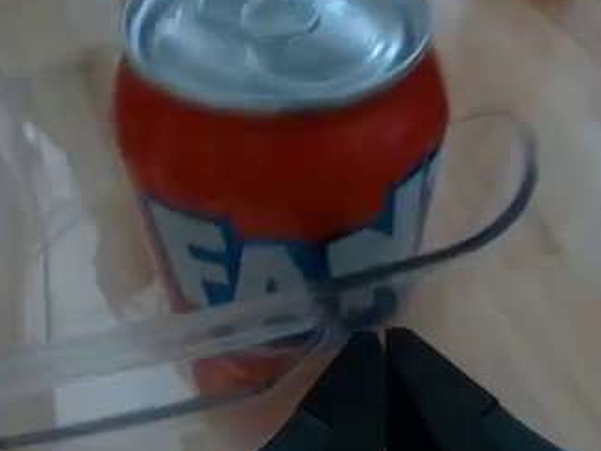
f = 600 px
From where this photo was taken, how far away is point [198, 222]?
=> Depth: 113 millimetres.
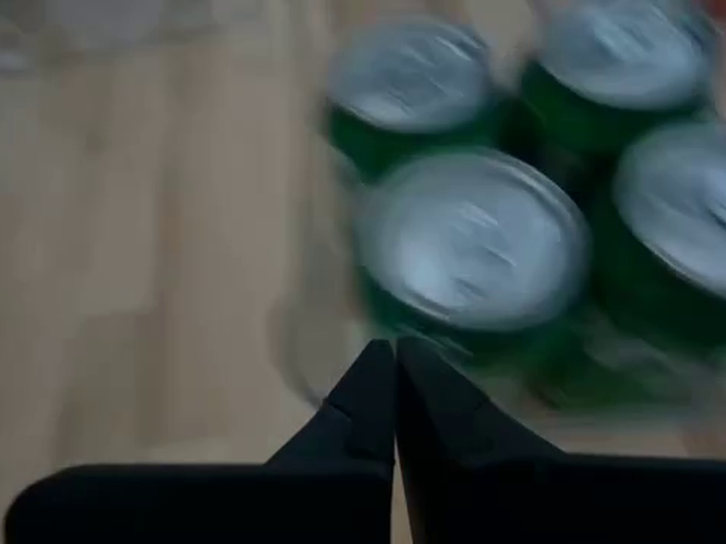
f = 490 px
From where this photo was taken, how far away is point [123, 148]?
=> Depth: 338 millimetres.
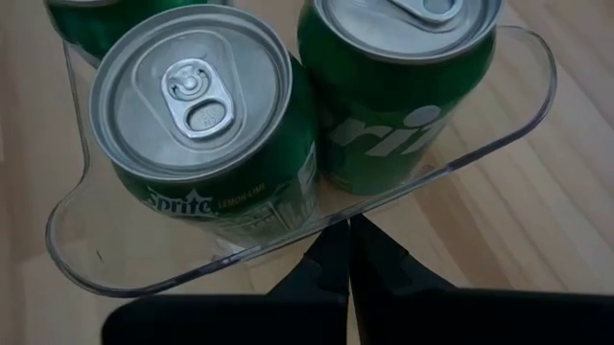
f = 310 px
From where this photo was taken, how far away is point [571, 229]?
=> Depth: 186 millimetres.
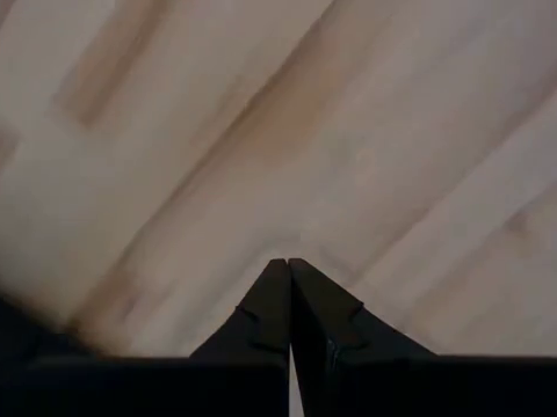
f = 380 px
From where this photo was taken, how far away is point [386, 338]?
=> Depth: 64 millimetres.
